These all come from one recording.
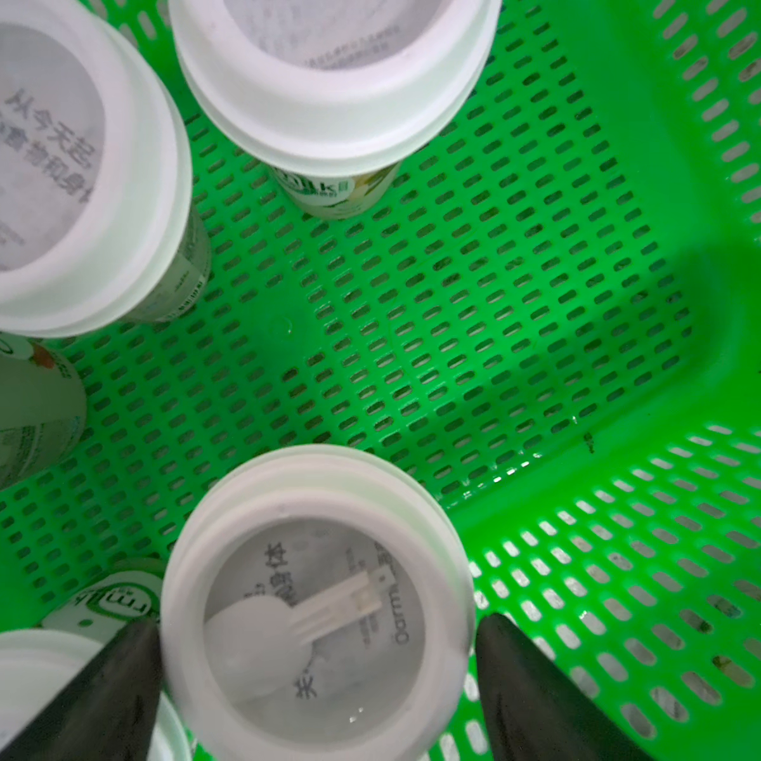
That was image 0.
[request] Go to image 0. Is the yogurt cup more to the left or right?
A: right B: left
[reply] B: left
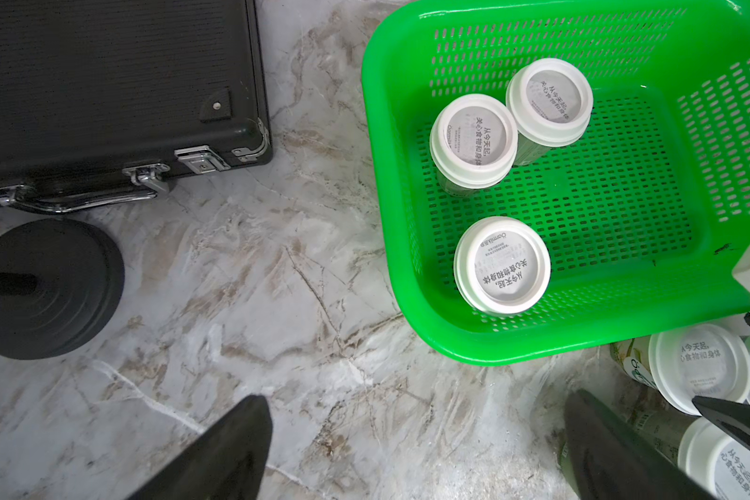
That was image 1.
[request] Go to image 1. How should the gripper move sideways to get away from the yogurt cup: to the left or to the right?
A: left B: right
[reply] A: left
